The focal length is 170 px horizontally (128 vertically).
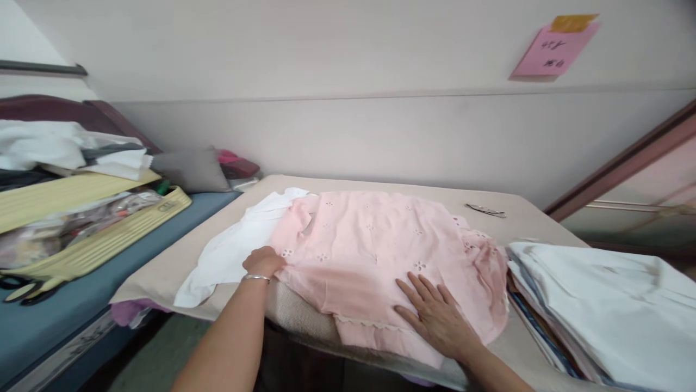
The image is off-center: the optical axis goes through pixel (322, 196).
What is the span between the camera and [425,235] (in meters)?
0.57

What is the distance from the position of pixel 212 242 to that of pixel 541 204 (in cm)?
141.9

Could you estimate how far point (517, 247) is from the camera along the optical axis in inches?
17.48

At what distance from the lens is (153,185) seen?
77.5cm

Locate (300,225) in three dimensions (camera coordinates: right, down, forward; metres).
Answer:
(-0.079, 0.137, 0.610)

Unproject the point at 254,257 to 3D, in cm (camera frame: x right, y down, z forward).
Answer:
(-16.6, 19.6, 42.0)

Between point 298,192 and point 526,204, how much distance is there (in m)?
1.00

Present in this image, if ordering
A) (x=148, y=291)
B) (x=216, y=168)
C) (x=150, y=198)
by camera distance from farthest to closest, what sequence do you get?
1. (x=216, y=168)
2. (x=150, y=198)
3. (x=148, y=291)

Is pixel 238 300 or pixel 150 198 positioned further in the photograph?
pixel 150 198

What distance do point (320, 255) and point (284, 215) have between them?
23.9 centimetres

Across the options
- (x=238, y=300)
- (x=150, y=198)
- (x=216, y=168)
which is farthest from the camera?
(x=216, y=168)

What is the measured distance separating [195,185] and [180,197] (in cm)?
11.1

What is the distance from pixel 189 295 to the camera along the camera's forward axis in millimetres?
405

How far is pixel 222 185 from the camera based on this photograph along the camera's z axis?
2.830ft

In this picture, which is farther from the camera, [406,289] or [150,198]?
[150,198]

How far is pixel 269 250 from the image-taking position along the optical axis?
434 millimetres

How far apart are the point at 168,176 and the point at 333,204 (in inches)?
31.05

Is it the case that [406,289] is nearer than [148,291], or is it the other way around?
[406,289]

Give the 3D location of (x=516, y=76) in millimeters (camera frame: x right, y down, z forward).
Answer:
(634, -527, 566)

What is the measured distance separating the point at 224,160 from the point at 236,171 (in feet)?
0.32

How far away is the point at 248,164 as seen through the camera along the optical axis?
3.199ft

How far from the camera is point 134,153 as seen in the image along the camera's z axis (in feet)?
1.87

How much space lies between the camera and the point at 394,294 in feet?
1.35
